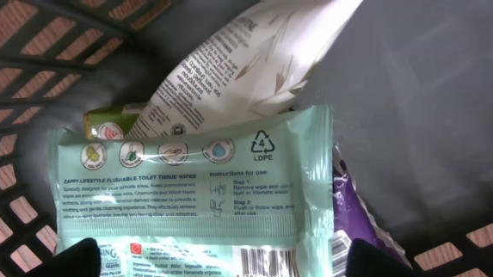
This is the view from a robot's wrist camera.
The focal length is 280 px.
Query: Relative to the purple pack at (355, 215), is the camera's pointing error a rightward one?
Result: no
Query: If the yellow-green tube at (110, 125) were nudged slightly leftward in the image, would it get farther sideways from the purple pack at (355, 215)?
Result: yes
Query: If the items were listed from top to bottom as they appear in the image, would the purple pack at (355, 215) come before the yellow-green tube at (110, 125)?
Result: no
Query: If the yellow-green tube at (110, 125) tows the white pouch at (235, 69) behind it, which way is the pair heading in the image, left or right?
Result: left
